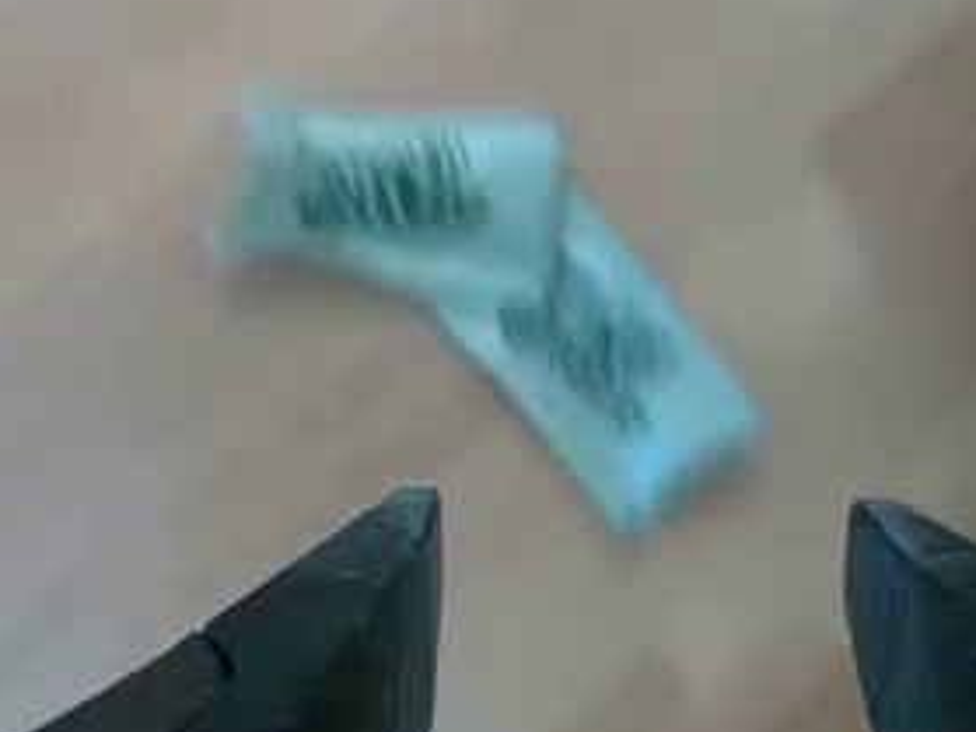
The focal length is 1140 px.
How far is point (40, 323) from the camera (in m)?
0.198
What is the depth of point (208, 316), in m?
0.203
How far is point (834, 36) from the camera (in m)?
0.226
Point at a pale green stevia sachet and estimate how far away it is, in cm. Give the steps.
Location: (404, 197)
Opposite edges: (242, 192), (556, 213)
Size in pixels = sqrt((556 - 242)^2 + (213 - 192)^2) = 315 px
Real size ≈ 5.7 cm
Distance from the camera = focal length * real size / size in pixels = 1140 * 5.7 / 315 = 20.6 cm
